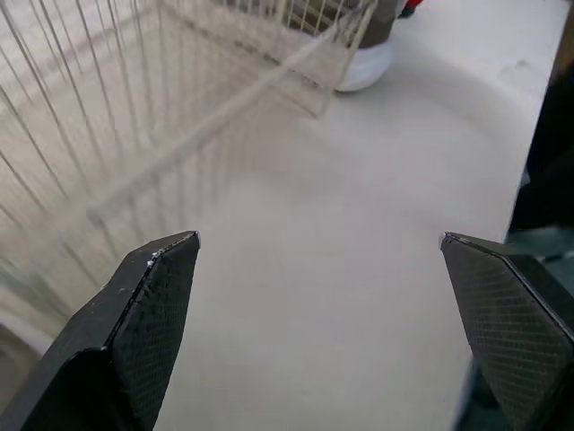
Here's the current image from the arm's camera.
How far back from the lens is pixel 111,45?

31.4 cm.

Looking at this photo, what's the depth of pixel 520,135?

37.4 cm.

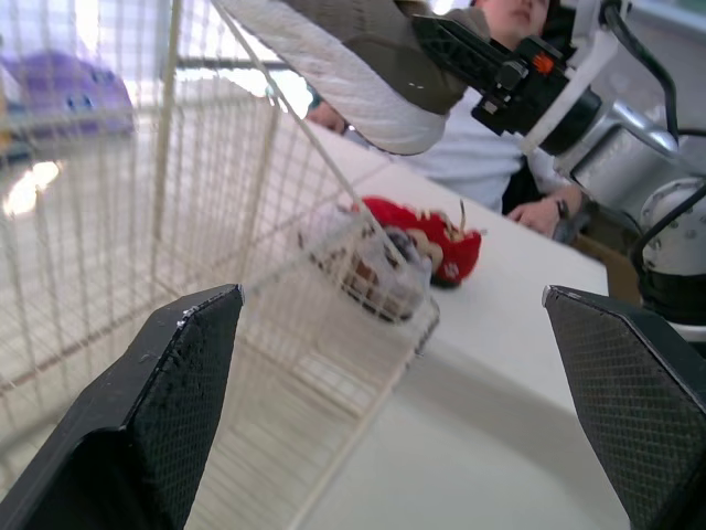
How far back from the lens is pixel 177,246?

38.5 cm.

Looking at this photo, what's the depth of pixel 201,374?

7.5 cm.

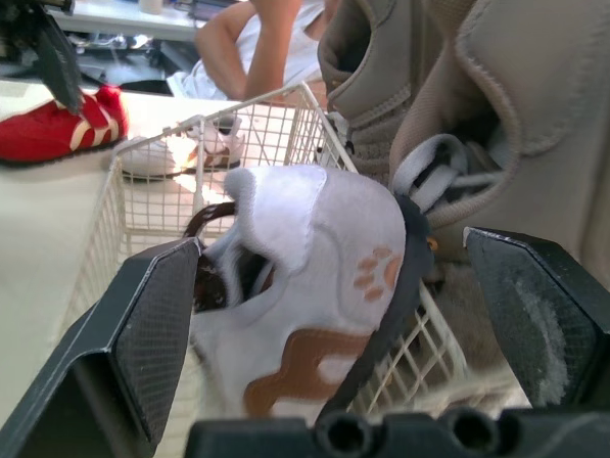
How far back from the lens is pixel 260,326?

12.1 cm.

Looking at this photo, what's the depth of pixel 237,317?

12.3 cm.

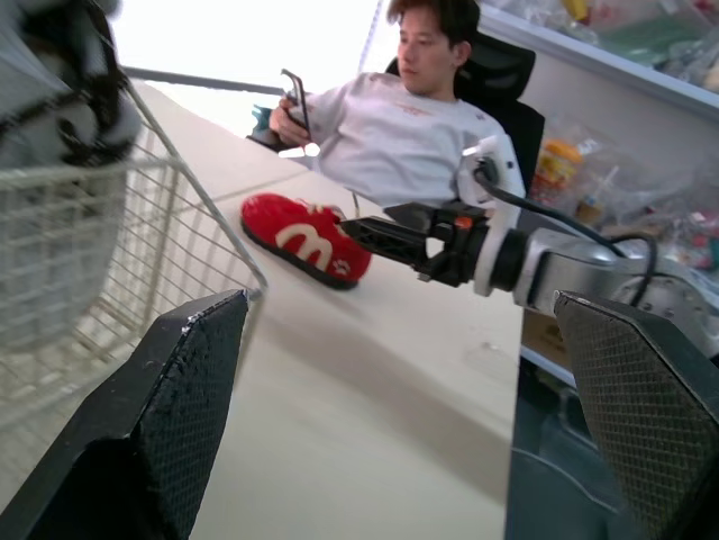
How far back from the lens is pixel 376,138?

104.2 cm.

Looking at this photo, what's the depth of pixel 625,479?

7.5 cm.

